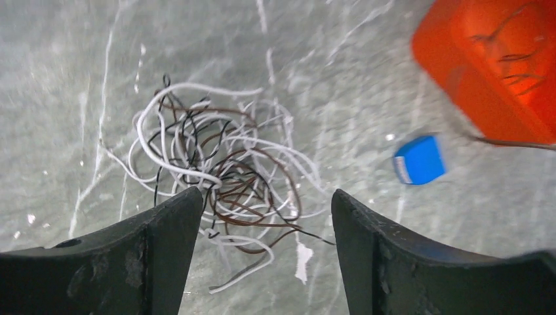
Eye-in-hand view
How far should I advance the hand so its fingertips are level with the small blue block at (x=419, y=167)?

89 millimeters

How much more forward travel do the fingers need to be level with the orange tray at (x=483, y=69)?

147 millimeters

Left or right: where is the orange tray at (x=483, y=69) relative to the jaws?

right

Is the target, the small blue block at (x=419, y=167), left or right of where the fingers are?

right

